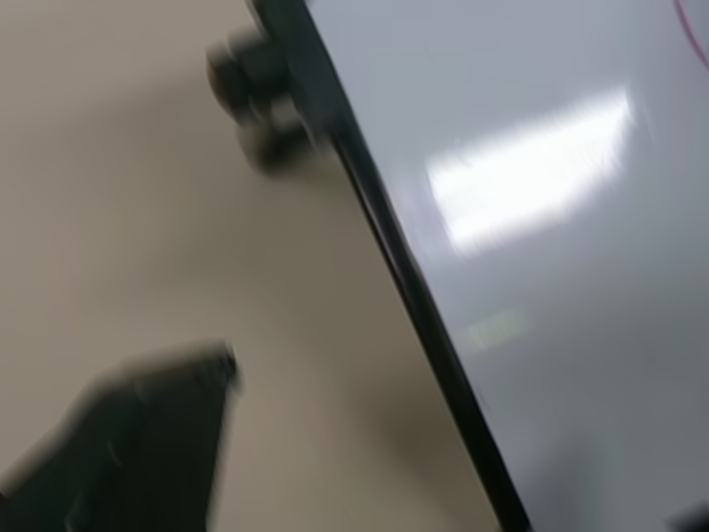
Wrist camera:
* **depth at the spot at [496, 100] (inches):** 6.0
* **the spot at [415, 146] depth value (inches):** 5.9
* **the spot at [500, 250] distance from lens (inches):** 5.8
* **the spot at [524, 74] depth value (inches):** 6.1
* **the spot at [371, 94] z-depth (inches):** 6.0
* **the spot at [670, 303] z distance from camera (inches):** 5.8
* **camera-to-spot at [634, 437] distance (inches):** 5.6
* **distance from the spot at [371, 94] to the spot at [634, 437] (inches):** 3.2
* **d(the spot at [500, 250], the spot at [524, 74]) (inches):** 1.4
